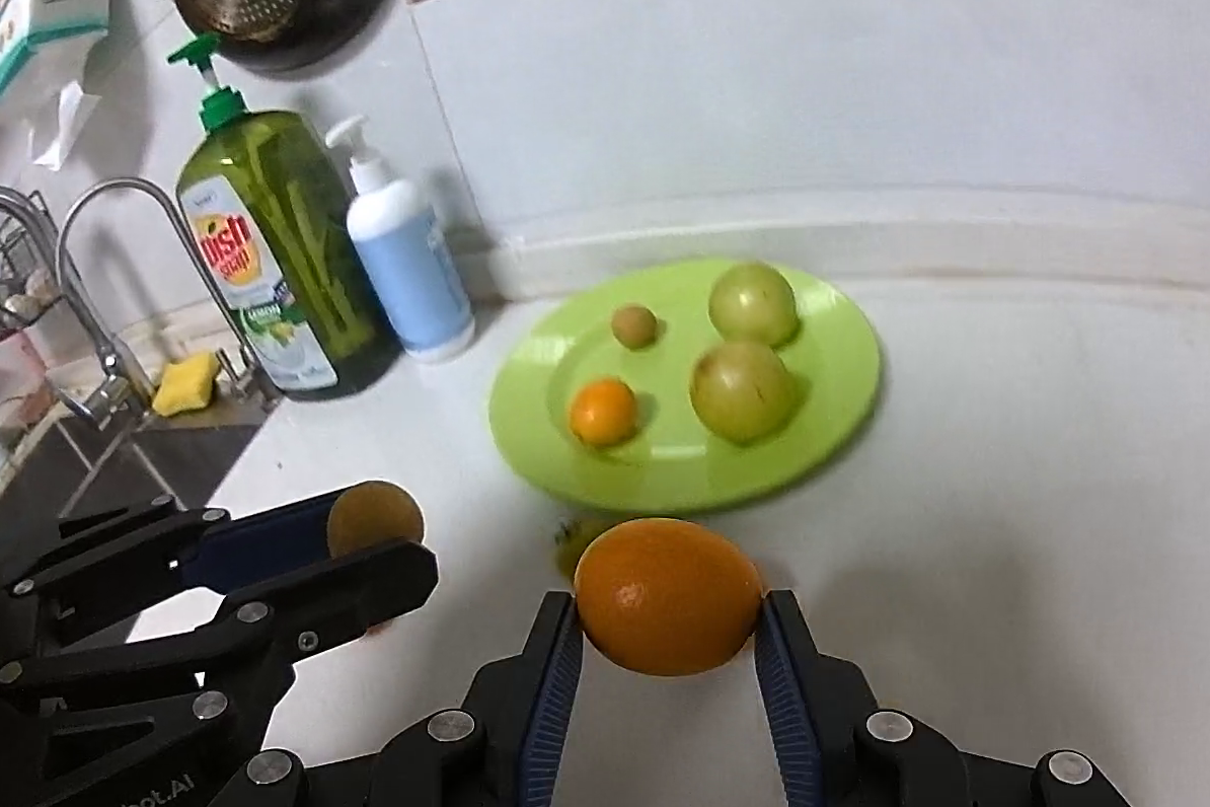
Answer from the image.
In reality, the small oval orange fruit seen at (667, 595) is 3 cm wide.
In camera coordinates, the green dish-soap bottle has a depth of 32 cm.
